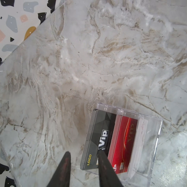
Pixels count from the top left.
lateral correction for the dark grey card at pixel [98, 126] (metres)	right 0.023
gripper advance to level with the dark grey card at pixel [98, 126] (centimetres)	6.5
